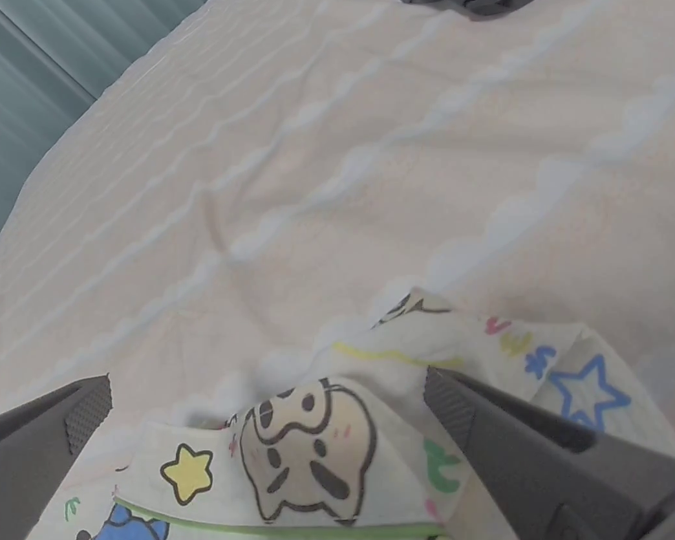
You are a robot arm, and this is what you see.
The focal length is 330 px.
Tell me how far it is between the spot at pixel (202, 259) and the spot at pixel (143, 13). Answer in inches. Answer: approximately 49.1 in
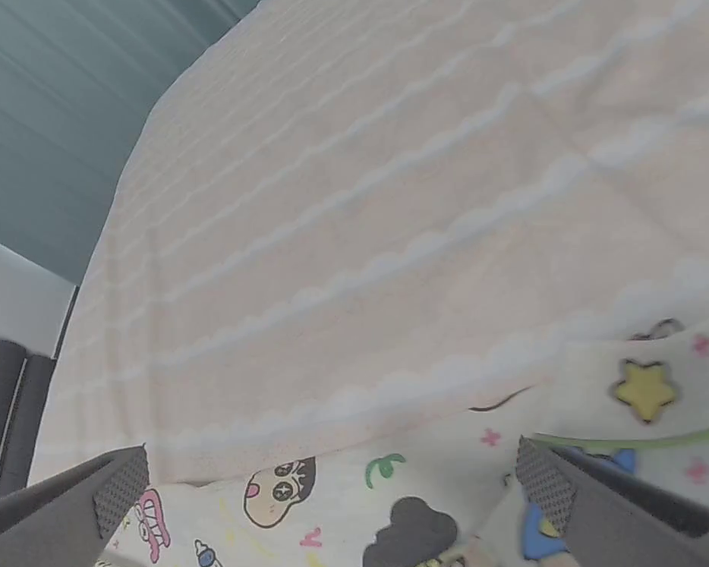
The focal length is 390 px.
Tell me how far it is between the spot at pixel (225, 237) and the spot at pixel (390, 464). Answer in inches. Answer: approximately 10.8 in
